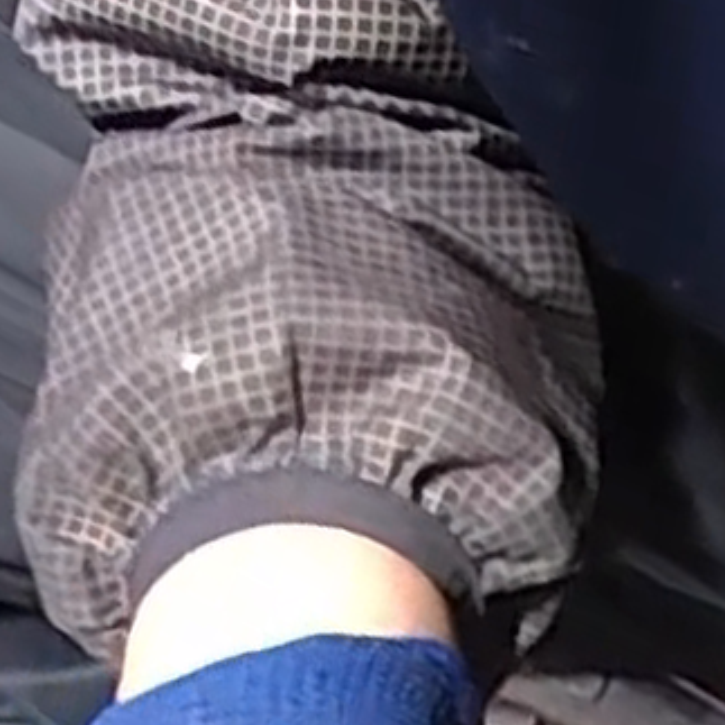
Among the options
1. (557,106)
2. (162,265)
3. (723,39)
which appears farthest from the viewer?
(162,265)

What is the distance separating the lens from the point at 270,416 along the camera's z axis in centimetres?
28.0

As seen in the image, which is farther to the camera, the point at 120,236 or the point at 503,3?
the point at 120,236

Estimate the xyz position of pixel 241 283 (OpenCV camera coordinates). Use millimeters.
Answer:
(-20, -13, 284)

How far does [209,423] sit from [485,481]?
0.047m

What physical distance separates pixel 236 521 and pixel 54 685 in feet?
0.752

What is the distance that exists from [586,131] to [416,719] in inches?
3.73

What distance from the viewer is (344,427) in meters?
0.286

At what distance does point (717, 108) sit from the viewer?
0.854ft

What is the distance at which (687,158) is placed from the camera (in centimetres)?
27.1

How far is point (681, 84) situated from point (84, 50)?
4.82 inches

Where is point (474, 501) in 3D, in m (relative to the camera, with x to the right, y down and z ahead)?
(0.018, 0.023, 0.290)

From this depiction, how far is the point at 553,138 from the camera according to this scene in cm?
28.1

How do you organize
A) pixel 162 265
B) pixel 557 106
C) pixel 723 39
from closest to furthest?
1. pixel 723 39
2. pixel 557 106
3. pixel 162 265

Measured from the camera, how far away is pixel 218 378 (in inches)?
10.95

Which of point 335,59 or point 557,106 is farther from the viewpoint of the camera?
point 335,59

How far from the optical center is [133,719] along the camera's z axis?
0.254m

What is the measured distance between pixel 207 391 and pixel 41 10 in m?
0.096

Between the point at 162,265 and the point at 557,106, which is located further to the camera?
the point at 162,265

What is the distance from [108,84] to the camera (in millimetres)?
329

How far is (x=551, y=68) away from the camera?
268mm

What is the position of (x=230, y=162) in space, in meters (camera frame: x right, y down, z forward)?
(-0.024, -0.037, 0.313)

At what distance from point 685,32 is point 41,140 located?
220 millimetres
